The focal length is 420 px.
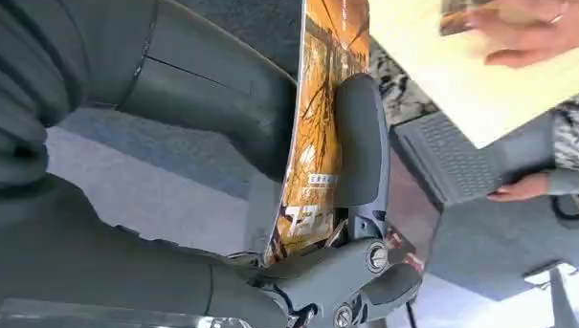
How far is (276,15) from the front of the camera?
42.32 inches

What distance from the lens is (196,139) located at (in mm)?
1398

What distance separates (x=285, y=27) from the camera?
1.102 meters

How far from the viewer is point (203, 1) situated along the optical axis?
103.5cm

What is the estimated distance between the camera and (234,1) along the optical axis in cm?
103.9

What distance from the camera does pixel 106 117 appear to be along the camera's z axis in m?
1.286
